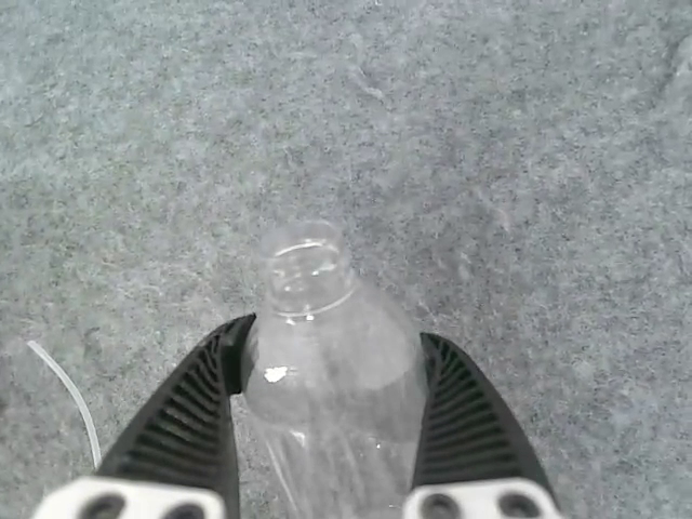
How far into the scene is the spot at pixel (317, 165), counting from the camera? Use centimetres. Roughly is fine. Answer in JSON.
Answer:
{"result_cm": 27}
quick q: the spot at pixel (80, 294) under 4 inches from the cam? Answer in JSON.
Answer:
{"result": false}
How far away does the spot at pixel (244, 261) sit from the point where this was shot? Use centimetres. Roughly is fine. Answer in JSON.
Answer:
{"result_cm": 25}
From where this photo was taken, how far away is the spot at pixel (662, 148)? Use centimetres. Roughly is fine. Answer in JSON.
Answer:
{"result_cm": 26}
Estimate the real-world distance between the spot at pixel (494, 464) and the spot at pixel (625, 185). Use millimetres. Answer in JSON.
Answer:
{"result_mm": 220}
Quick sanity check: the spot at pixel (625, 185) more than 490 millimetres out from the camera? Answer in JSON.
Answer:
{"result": false}
